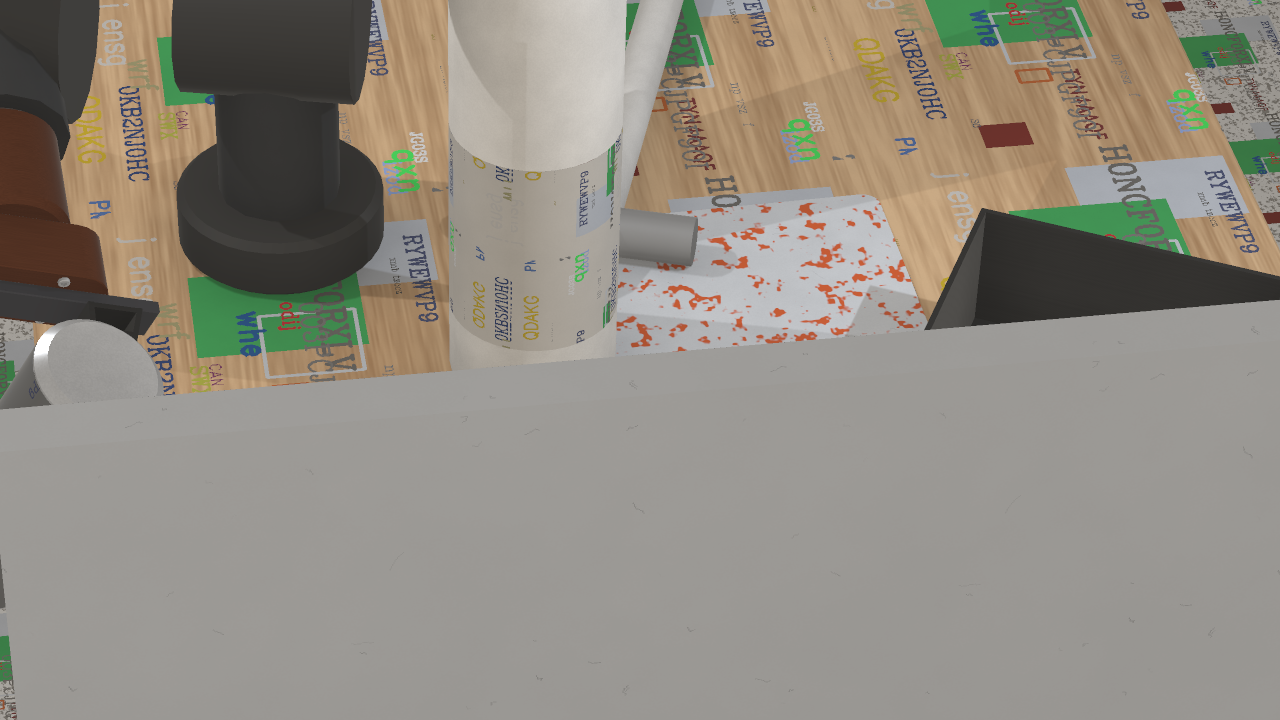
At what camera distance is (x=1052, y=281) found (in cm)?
205.7

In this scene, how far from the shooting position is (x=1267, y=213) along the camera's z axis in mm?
3626

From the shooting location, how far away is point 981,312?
208.6 centimetres

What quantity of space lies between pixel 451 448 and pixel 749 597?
124 millimetres

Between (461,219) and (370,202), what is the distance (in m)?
0.144

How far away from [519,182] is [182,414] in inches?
29.46

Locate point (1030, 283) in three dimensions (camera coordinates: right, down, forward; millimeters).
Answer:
(207, -41, 2063)

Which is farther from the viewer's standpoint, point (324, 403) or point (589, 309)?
point (589, 309)

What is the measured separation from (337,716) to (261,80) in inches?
31.34

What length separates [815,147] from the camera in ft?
7.253

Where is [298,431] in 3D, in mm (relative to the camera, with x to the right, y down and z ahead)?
(-105, 22, 1193)

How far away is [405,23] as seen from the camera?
2.294 metres

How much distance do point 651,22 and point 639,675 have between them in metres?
1.016

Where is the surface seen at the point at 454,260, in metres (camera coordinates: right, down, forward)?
(-0.095, -0.051, 1.995)

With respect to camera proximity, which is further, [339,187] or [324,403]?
[339,187]

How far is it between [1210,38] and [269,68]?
1990 millimetres

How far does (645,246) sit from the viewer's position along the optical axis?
83.00 inches

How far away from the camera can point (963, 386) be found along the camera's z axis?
4.026 feet

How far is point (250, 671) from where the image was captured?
1.254m

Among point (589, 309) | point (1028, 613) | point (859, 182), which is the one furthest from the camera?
point (859, 182)

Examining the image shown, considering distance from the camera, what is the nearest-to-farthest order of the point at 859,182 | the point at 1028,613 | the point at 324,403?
the point at 324,403 → the point at 1028,613 → the point at 859,182

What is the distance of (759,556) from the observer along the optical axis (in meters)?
1.259

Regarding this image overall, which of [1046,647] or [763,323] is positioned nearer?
[1046,647]
